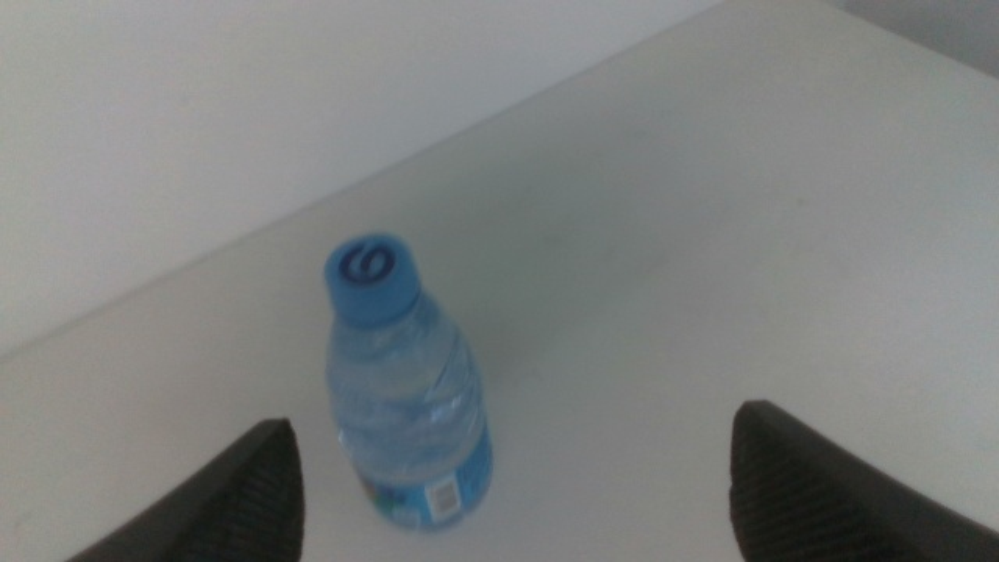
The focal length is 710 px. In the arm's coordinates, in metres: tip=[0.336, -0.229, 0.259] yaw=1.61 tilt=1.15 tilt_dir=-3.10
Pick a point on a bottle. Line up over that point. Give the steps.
Bottle: at (403, 381)
Going straight down, the gripper lands: below the image
Offset right in the image ≈ -0.044 m
Offset up in the image ≈ 0.103 m
Image right, in the arm's axes = (cos(yaw), sin(yaw)) = (cos(1.61), sin(1.61)) = (-0.039, 0.999)
Image up, in the arm's axes = (-sin(yaw), cos(yaw)) = (-0.999, -0.039)
Move = offset right × image right + offset up × image up = -0.044 × (-0.039, 0.999) + 0.103 × (-0.999, -0.039) = (-0.101, -0.048) m
New position = tip + move = (0.336, -0.229) + (-0.101, -0.048) = (0.235, -0.277) m
Distance to move = √((-0.101)² + (-0.048)²) = 0.112 m
Lined up before moving (within 0.02 m)? 0.112 ≥ 0.02, so no
